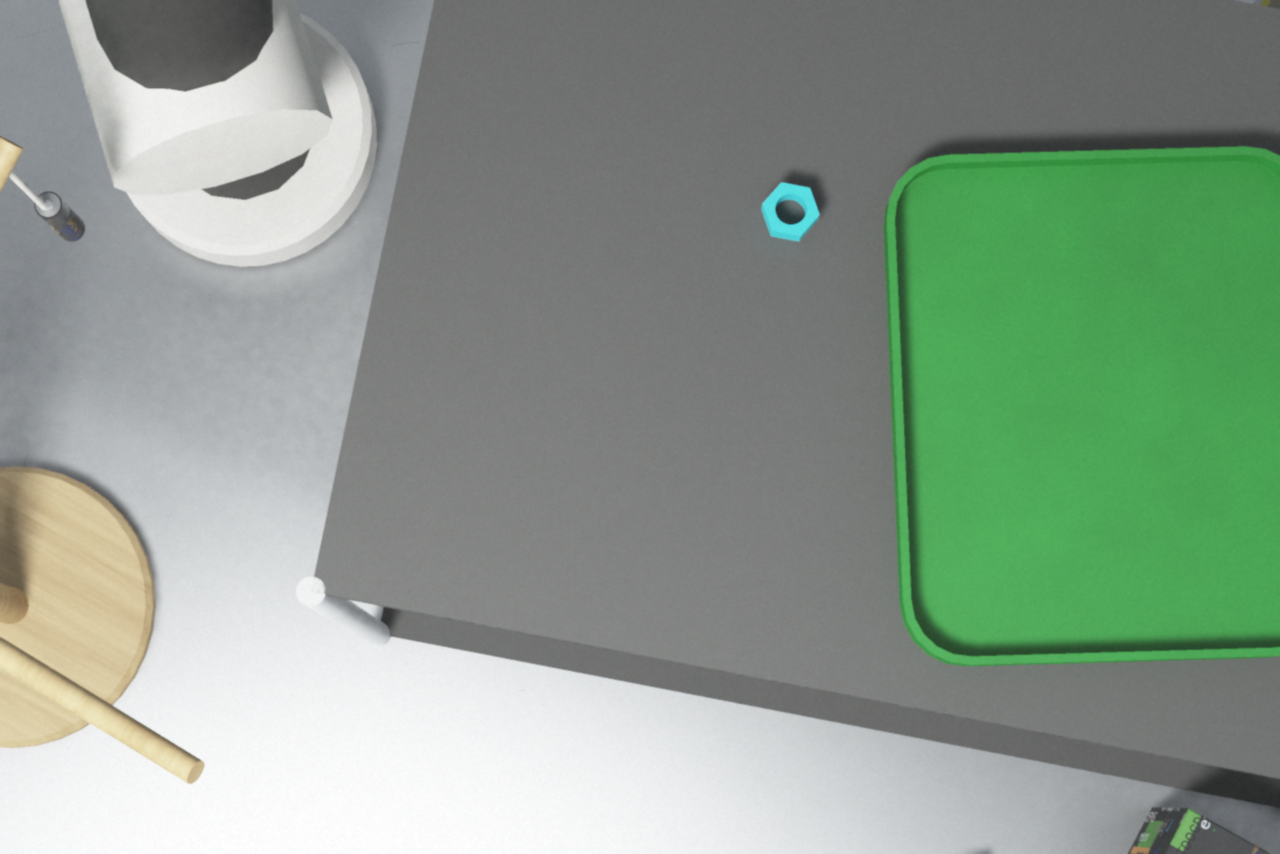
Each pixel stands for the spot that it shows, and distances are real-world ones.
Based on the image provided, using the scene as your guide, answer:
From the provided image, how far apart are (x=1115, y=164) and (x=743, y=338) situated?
0.525 feet

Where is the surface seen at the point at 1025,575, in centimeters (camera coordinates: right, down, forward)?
(14.7, 5.6, 101.1)

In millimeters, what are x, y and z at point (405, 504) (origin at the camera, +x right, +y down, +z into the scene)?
(-90, 30, 1017)

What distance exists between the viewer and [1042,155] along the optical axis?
102.3cm

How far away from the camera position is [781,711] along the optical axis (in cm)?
127.8

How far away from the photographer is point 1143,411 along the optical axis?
3.345 ft

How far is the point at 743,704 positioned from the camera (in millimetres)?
1282

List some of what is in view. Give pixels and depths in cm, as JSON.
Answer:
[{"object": "nut", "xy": [795, 195], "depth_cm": 102.5}]

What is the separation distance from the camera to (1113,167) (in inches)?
40.66

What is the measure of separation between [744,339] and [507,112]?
0.129 m

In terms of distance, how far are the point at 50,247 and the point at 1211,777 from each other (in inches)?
24.47

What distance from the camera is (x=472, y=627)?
4.202 ft

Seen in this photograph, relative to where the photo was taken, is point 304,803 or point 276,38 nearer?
point 276,38

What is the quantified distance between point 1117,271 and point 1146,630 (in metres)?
0.139

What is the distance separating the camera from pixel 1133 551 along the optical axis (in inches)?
39.86

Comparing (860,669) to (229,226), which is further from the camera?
(229,226)

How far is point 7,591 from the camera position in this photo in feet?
4.057
